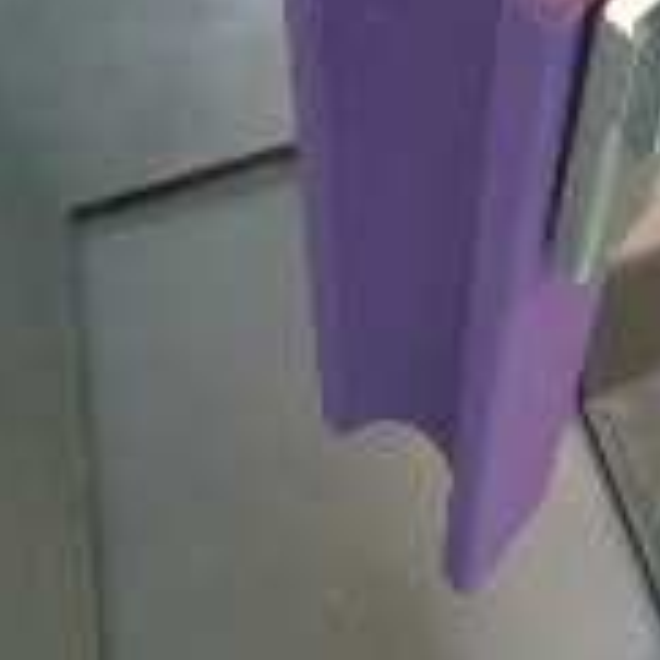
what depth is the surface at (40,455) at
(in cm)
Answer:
34.8 centimeters.
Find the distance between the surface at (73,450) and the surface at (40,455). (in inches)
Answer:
0.6 inches.
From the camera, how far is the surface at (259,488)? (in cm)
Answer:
36.1 centimeters.
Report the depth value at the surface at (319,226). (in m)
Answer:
0.202 meters.
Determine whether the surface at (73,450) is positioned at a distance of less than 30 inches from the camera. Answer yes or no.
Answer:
Yes.
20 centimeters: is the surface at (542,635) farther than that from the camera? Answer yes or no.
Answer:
Yes.
